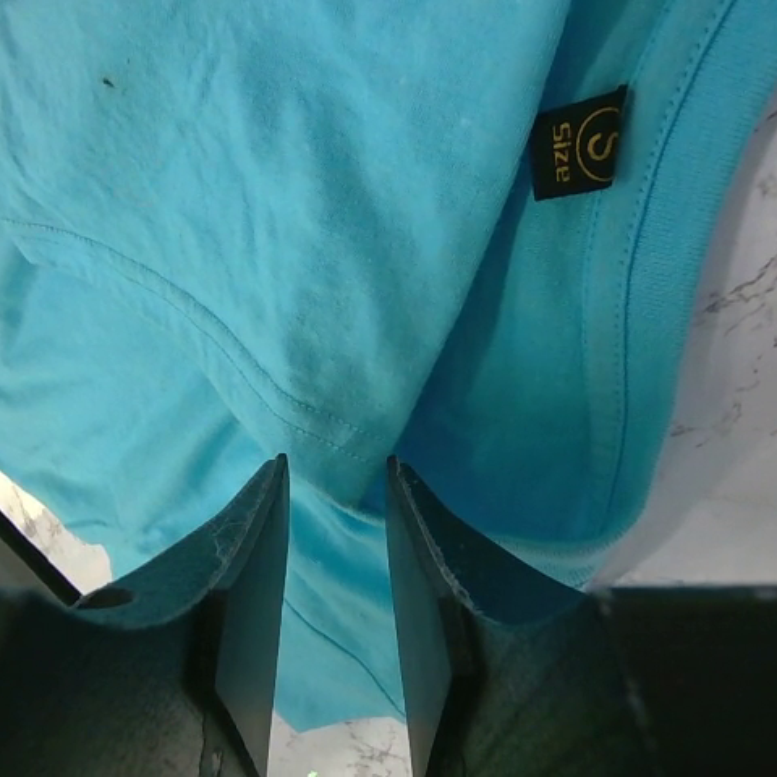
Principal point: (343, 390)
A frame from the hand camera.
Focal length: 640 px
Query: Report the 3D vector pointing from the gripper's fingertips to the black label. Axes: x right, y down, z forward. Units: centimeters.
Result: 4.4, -6.7, -3.4
